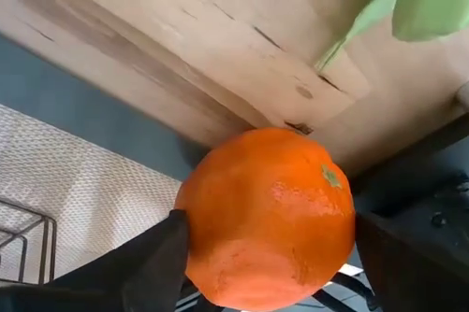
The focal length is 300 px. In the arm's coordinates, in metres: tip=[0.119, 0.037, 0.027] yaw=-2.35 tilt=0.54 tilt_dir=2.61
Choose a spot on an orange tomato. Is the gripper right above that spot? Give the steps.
Orange tomato: pixel (269, 219)
Spot straight below the gripper: (278, 222)
Offset right in the picture ≈ -0.005 m
Offset up in the picture ≈ 0.015 m
Picture right, in the arm's axes = (cos(yaw), sin(yaw)) = (cos(-2.35), sin(-2.35)) = (-0.703, -0.711)
Picture up, in the arm's axes = (-sin(yaw), cos(yaw)) = (0.711, -0.703)
Move = offset right × picture right + offset up × picture up = -0.005 × (-0.703, -0.711) + 0.015 × (0.711, -0.703) = (0.014, -0.007) m
New position = tip + move = (0.119, 0.037) + (0.014, -0.007) = (0.133, 0.030) m
Distance to move = √(0.014² + (-0.007)²) = 0.016 m
Lined up (within 0.02 m)? 0.016 < 0.02, so yes
